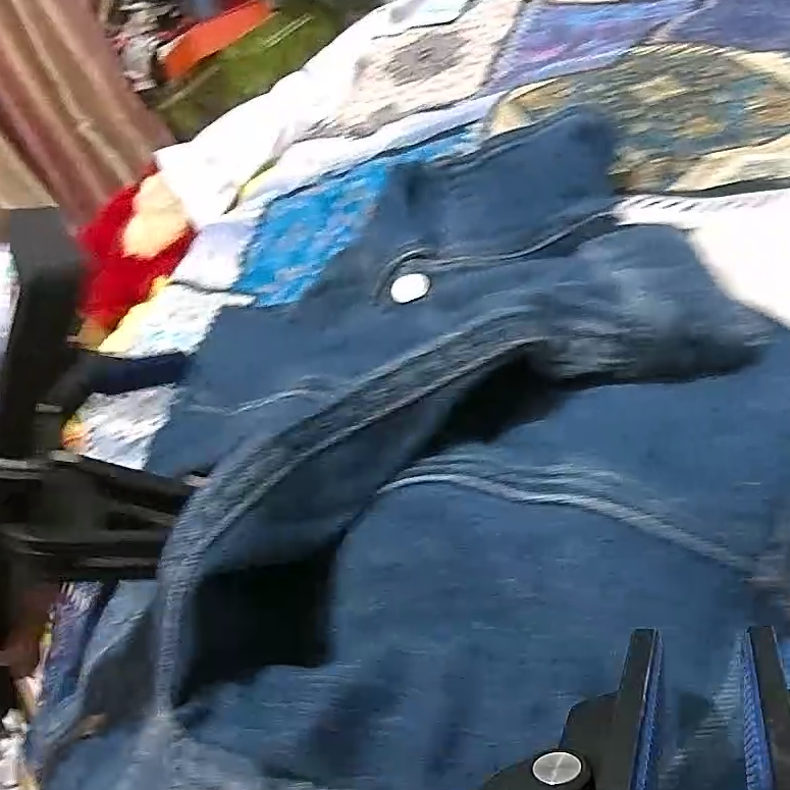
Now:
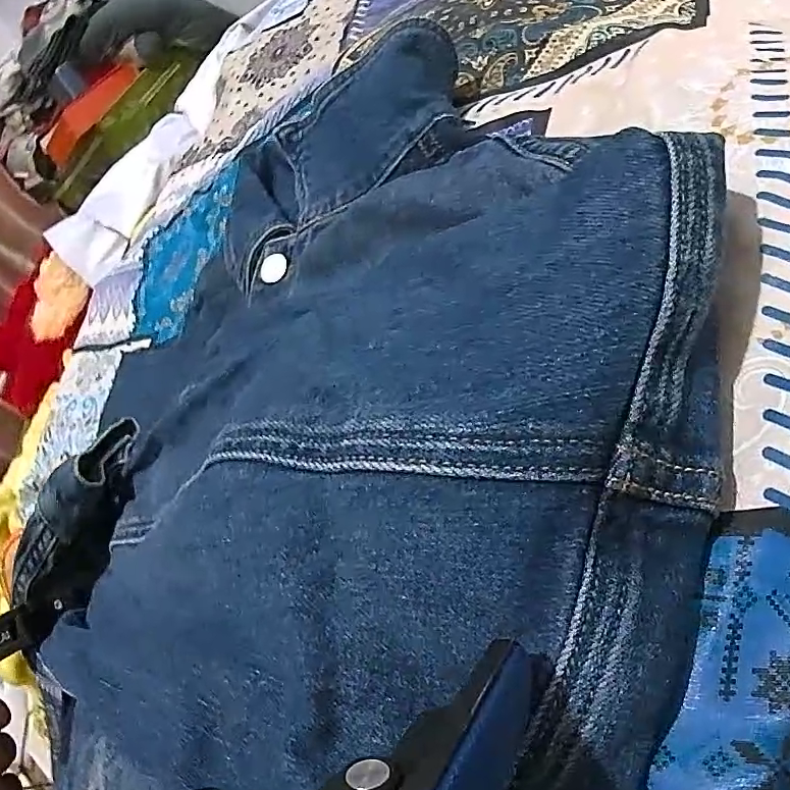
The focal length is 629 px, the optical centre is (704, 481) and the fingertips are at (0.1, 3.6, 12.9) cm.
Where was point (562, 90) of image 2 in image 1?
[706, 212]
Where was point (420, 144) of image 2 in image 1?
[580, 230]
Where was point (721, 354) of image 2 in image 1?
out of view
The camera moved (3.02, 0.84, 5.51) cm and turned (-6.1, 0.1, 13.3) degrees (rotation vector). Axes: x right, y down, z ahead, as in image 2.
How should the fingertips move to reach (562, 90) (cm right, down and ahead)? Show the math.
In image 1: (706, 212)
Lens distortion: too large to triangulate
Estimated depth ≈ 24.3 cm
Right of the camera ≈ -6.5 cm
Down from the camera ≈ -18.0 cm
Offset = (right, down, depth) − fingertips = (-6.5, -18.0, 24.3) − (0.1, 3.6, 12.9) = (-6.6, -21.6, 11.4) cm
Would the fingertips close on that exact spot? no
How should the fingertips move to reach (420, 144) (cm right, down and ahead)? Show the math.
In image 1: (580, 230)
Lens distortion: too large to triangulate
Estimated depth ≈ 22.5 cm
Right of the camera ≈ -12.4 cm
Down from the camera ≈ -14.7 cm
Offset = (right, down, depth) − fingertips = (-12.4, -14.7, 22.5) − (0.1, 3.6, 12.9) = (-12.5, -18.3, 9.6) cm
Would the fingertips close on that exact spot? no
